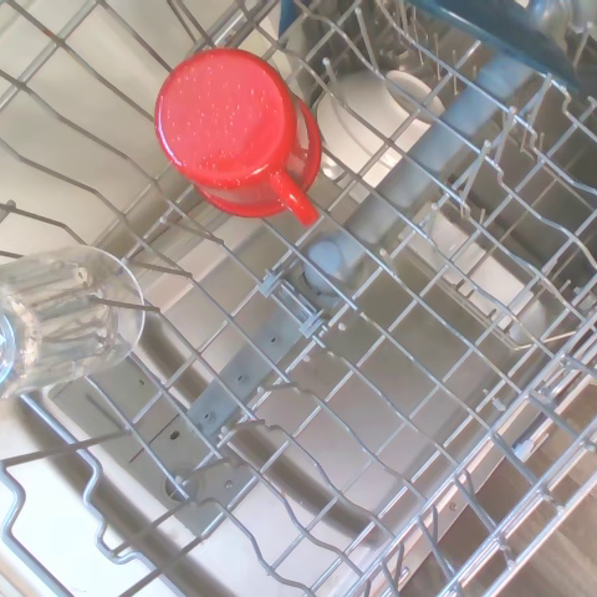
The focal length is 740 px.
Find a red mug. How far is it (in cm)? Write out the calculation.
Location: (235, 131)
Edges: (177, 68), (316, 214)
Size in the image = √((316 - 177)² + (214 - 68)²) = 202 px
True size ≈ 11.2 cm
Distance from the camera = focal length · true size / size in the image = 740 · 11.2 / 202 = 41.0 cm
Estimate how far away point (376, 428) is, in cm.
78.0
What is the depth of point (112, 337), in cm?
46.5
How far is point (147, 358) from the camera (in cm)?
74.7
